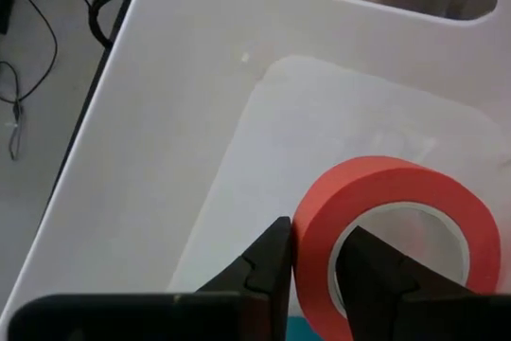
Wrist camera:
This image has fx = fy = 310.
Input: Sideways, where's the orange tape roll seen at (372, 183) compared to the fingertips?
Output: 16 mm to the right
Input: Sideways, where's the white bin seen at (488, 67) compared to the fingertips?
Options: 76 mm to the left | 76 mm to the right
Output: 76 mm to the right
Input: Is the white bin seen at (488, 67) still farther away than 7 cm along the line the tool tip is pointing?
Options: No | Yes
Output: No
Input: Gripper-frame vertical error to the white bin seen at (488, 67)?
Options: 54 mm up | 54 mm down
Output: 54 mm up
